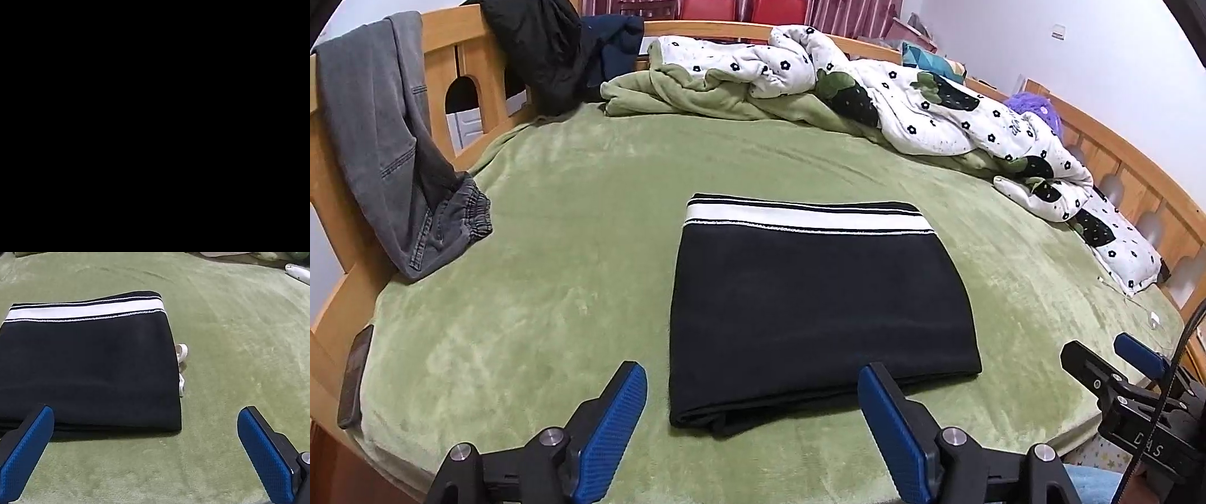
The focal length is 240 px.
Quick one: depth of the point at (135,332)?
approximately 35.1 centimetres
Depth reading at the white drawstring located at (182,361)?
approximately 35.6 centimetres
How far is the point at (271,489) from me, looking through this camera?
approximately 7.9 centimetres
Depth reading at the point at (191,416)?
approximately 31.4 centimetres
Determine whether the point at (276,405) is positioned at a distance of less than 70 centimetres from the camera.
yes
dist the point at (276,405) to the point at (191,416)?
approximately 13.3 centimetres
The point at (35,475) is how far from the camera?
approximately 24.5 centimetres
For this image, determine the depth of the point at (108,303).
approximately 39.4 centimetres
